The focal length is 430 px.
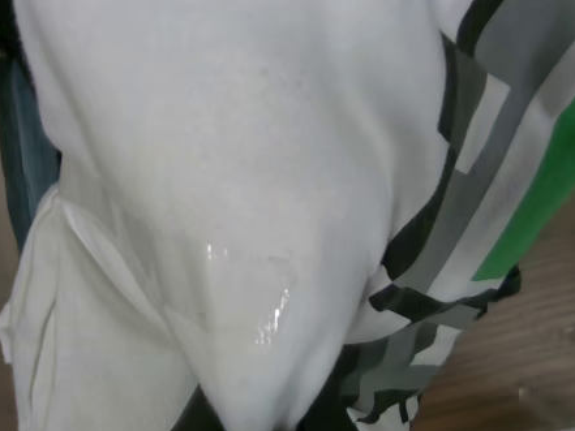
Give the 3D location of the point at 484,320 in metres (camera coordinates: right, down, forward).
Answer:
(0.143, 0.077, 0.314)

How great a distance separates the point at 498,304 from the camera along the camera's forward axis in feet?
1.03

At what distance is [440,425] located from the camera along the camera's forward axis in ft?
1.04

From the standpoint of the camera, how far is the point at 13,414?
27.2cm

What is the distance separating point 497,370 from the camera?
319 millimetres

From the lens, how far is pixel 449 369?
314 millimetres

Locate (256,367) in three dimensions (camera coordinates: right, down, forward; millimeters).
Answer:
(-5, 24, 65)

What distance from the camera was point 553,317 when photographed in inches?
12.61

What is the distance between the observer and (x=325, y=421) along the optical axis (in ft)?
0.20

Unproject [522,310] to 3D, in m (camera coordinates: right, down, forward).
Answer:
(0.172, 0.070, 0.316)

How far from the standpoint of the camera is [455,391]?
1.037 ft

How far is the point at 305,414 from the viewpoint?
0.06 m
